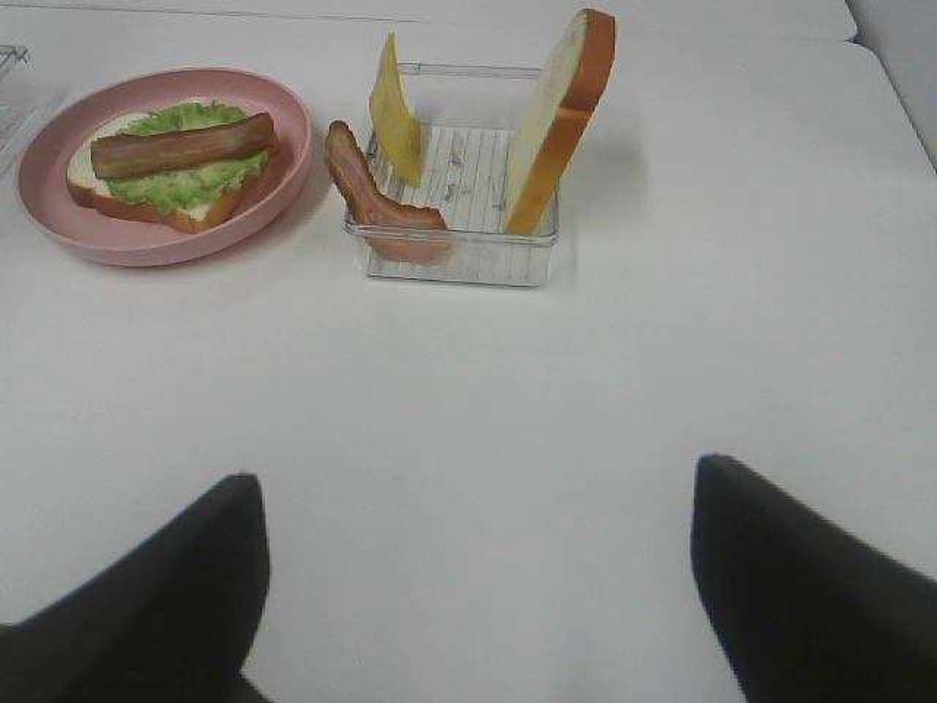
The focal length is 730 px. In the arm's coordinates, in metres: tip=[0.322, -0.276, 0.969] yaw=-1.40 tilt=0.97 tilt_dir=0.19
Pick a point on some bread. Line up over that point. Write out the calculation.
Bread: pixel (574, 76)
Going straight down, the gripper lands: below the picture
Offset right in the picture ≈ 0.063 m
Offset up in the picture ≈ 0.310 m
Picture right, in the arm's axes = (cos(yaw), sin(yaw)) = (cos(-1.40), sin(-1.40)) = (0.170, -0.985)
Picture up, in the arm's axes = (-sin(yaw), cos(yaw)) = (0.985, 0.170)
Move = offset right × picture right + offset up × picture up = 0.063 × (0.170, -0.985) + 0.310 × (0.985, 0.170) = (0.316, -0.009) m
Target = tip + move = (0.322, -0.276) + (0.316, -0.009) = (0.638, -0.285) m
Length of the move = √(0.316² + (-0.009)²) = 0.316 m
Lined up already (within 0.02 m)? 0.316 ≥ 0.02, so no
